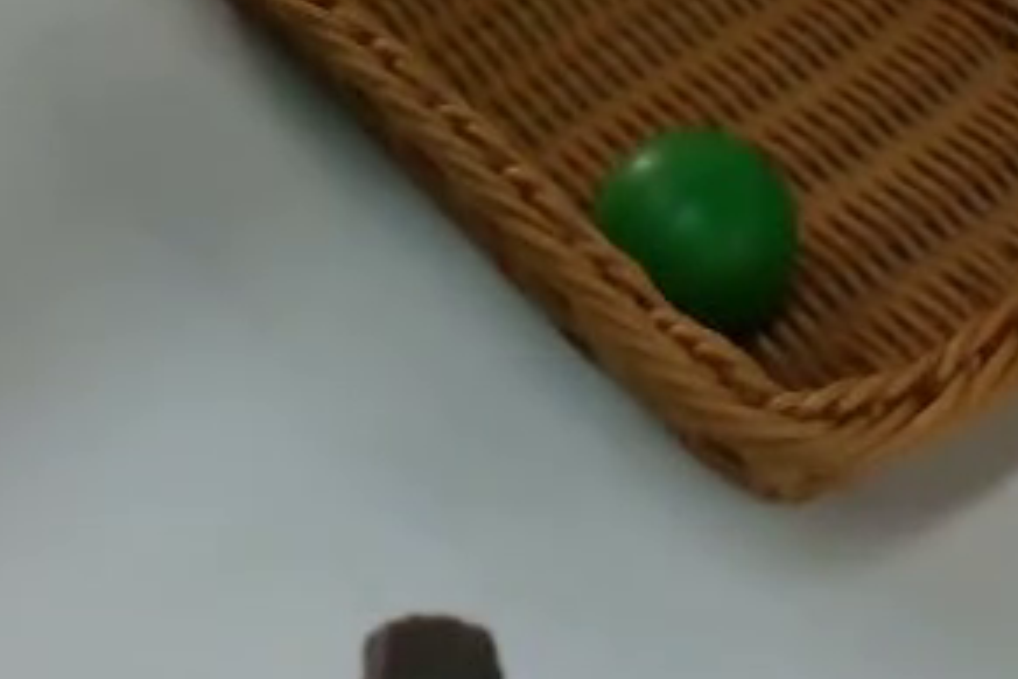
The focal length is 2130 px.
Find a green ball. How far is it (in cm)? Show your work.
Location: (697, 218)
Endpoints: (638, 150), (786, 298)
Span in the image = √((786 − 638)² + (298 − 150)²) = 209 px
Actual span ≈ 4.3 cm
Distance from the camera = focal length × actual span ÷ span in the image = 2130 × 4.3 ÷ 209 = 43.8 cm
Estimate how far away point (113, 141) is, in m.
0.521
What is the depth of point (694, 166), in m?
0.435
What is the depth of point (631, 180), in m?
0.440
